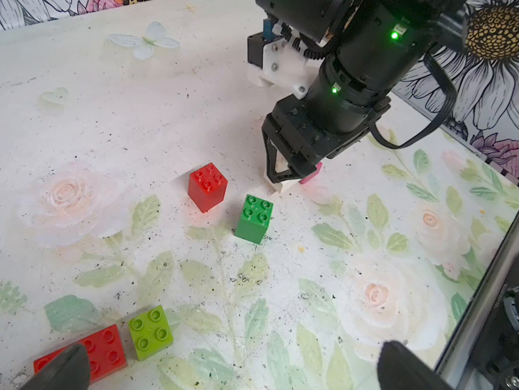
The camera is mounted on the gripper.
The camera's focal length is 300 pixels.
The arm's lateral step to align the jaws with the small red square brick at column 207, row 186 is 33 mm left.
For the fingertips to be even with the small red square brick at column 207, row 186, the arm must advance 229 mm.
Relative to the jaws, the side-to-side position of the lime square brick at column 147, row 327 is 77 mm left.
Counting only the direction the gripper points, the lime square brick at column 147, row 327 is ahead of the jaw tips by 118 mm.
